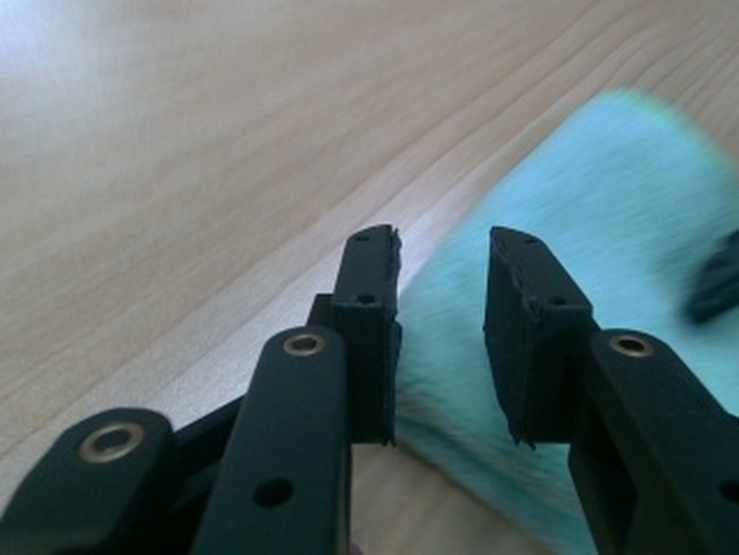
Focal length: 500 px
Measured from the camera, is the spot at column 426, row 79 farther than the cloth at column 613, row 197? Write 1 for yes and 0 for no.
1
Can you tell how far the spot at column 368, row 484 is from the camera, in cm? Leave out the unit.
11.2
Judging by depth only, is the spot at column 372, row 142 nearer to the viewer than the spot at column 24, row 408? Write 1 for yes and 0 for no.
0
I'm checking: the spot at column 712, row 239 further than 20 cm from the camera? Write 1 for yes and 0 for no.
0
Find the depth of the spot at column 312, row 165. Give it in cm. Leave out the unit.
15.8
What's the distance to the spot at column 183, row 149 from the camera position, in cm? Leave out the unit.
15.4
